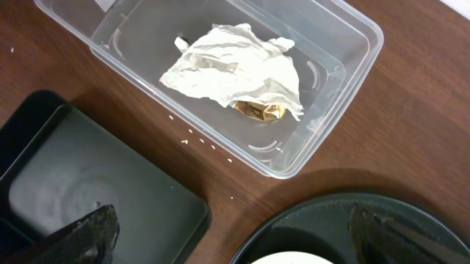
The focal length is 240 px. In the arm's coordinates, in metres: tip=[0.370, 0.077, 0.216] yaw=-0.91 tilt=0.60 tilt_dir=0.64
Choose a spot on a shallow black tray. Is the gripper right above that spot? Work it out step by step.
Shallow black tray: pixel (89, 184)
Where the gripper would land: (232, 182)
Gap right in the picture ≈ -0.191 m
Gap up in the picture ≈ -0.005 m
Picture right, in the arm's axes = (cos(yaw), sin(yaw)) = (cos(-0.91), sin(-0.91)) = (0.614, -0.790)
Picture up, in the arm's axes = (-sin(yaw), cos(yaw)) = (0.790, 0.614)
Move = gap right · picture right + gap up · picture up = -0.191 · (0.614, -0.790) + (-0.005) · (0.790, 0.614) = (-0.121, 0.148) m
Goal = tip + move = (0.370, 0.077) + (-0.121, 0.148) = (0.249, 0.225) m
Length of the move = √((-0.121)² + 0.148²) = 0.191 m
Lined up (within 0.02 m)? 0.191 ≥ 0.02, so no
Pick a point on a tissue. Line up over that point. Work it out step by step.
Tissue: pixel (235, 70)
Where the gripper would land: (232, 182)
Gap right in the picture ≈ 0.001 m
Gap up in the picture ≈ 0.138 m
Picture right, in the arm's axes = (cos(yaw), sin(yaw)) = (cos(-0.91), sin(-0.91)) = (0.614, -0.790)
Picture up, in the arm's axes = (-sin(yaw), cos(yaw)) = (0.790, 0.614)
Move = gap right · picture right + gap up · picture up = 0.001 · (0.614, -0.790) + 0.138 · (0.790, 0.614) = (0.110, 0.084) m
Goal = tip + move = (0.370, 0.077) + (0.110, 0.084) = (0.480, 0.161) m
Length of the move = √(0.110² + 0.084²) = 0.138 m
Lined up before moving (within 0.02 m)? 0.138 ≥ 0.02, so no
